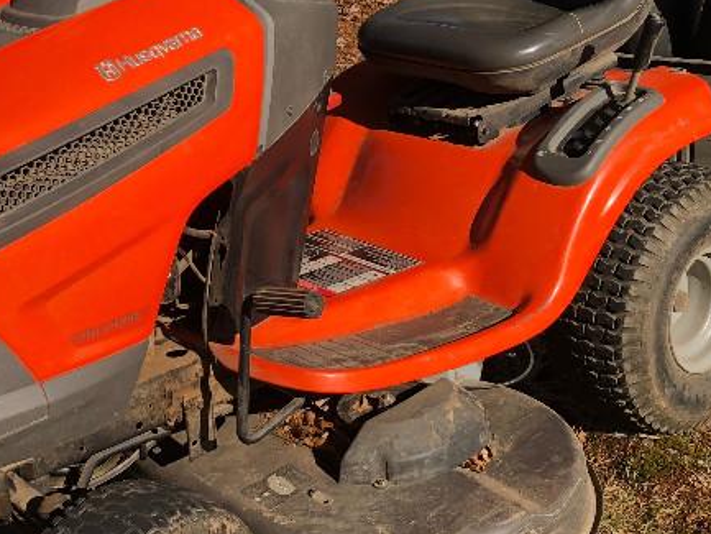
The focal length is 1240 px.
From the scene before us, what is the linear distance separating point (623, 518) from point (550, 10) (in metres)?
1.46

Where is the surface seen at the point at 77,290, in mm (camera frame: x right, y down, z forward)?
(-512, 41, 2297)

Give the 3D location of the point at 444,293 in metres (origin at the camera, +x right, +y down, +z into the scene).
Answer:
(0.22, 0.06, 3.13)

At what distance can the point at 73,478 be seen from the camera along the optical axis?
8.35ft

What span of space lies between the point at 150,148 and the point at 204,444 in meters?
0.74

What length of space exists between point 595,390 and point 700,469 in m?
0.40

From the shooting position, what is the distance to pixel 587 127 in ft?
10.9

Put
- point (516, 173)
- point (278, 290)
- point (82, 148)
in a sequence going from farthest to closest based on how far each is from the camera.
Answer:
point (516, 173) > point (278, 290) > point (82, 148)

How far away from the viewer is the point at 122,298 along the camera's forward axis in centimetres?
238

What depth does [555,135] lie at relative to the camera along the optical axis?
3.20 m

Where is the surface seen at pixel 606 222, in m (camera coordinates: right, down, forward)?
(0.63, -0.11, 3.12)

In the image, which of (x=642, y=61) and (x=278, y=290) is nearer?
(x=278, y=290)

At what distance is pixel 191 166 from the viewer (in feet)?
7.89

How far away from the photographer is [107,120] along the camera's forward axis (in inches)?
89.7

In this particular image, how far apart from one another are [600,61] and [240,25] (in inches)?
51.8

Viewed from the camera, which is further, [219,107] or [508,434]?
[508,434]

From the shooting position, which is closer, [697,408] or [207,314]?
[207,314]

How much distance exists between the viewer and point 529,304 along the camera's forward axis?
3035mm

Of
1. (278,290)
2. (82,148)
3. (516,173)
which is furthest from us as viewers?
(516,173)

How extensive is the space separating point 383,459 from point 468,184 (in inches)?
33.4

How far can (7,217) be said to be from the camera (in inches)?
86.0

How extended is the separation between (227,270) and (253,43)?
1.53ft

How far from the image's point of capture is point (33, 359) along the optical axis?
226cm
